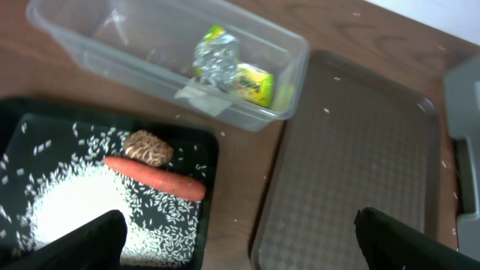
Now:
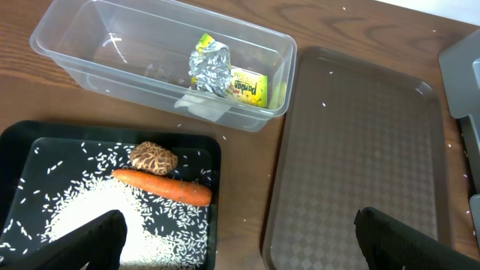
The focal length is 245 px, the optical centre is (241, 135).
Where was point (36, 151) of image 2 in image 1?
[23, 128]
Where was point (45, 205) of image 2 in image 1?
[28, 186]
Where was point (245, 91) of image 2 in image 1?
[249, 89]
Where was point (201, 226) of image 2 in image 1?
[191, 222]
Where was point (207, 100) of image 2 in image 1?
[209, 93]
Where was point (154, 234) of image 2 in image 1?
[142, 227]
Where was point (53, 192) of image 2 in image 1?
[38, 173]
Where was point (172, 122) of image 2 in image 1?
[171, 113]
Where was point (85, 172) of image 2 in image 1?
[74, 156]
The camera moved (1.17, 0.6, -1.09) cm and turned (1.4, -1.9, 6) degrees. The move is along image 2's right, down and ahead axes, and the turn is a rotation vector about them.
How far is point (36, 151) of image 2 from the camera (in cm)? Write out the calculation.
Match in image 1: (23, 128)
Lens distortion: small
Corrected for the turn = (23, 128) rotated by (-1.4, 1.9, -6) degrees = (38, 156)
Disparity in y = 156 − 151 = 5 px, too small to triangulate
Depth by eye ≈ 33.0 cm
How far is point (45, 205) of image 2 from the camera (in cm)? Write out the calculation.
Match in image 1: (28, 186)
Lens distortion: small
Corrected for the turn = (28, 186) rotated by (-1.4, 1.9, -6) degrees = (47, 212)
Disparity in y = 212 − 205 = 7 px, too small to triangulate
Depth by eye ≈ 31.2 cm
